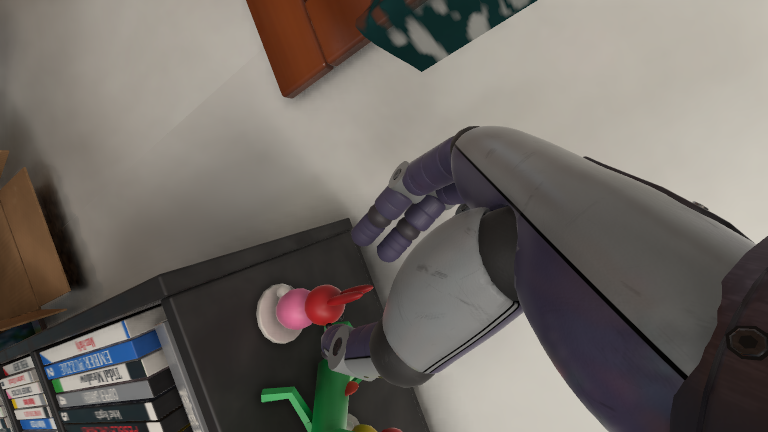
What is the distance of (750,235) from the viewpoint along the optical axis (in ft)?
0.708

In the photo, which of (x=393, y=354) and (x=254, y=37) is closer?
(x=393, y=354)

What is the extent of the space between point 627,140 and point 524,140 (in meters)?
0.195

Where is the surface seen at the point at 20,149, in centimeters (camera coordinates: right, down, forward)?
(-82.2, -15.0, 74.4)

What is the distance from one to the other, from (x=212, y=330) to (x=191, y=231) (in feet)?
1.181

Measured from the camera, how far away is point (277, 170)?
0.397 meters

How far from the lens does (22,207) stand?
647 millimetres

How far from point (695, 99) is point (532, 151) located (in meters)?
0.217

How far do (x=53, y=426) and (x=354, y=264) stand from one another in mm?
351

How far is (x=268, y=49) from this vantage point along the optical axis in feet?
1.151

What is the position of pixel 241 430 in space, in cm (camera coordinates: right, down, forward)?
(-8.2, 12.4, 19.0)

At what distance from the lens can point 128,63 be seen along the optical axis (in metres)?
0.501

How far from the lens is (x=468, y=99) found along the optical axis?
283 millimetres

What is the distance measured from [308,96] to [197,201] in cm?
24.9

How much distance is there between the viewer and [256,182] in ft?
1.367

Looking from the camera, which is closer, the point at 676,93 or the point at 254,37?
the point at 676,93

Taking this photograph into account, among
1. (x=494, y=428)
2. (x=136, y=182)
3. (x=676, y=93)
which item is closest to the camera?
(x=676, y=93)

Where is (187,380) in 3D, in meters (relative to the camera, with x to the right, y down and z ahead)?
(-0.137, 0.115, 0.230)

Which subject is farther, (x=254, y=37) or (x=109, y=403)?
(x=254, y=37)

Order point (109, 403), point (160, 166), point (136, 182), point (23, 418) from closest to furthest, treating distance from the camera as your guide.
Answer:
1. point (109, 403)
2. point (23, 418)
3. point (160, 166)
4. point (136, 182)

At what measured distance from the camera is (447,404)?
34.2cm

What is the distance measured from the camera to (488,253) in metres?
0.080

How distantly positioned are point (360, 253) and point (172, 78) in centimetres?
37.4
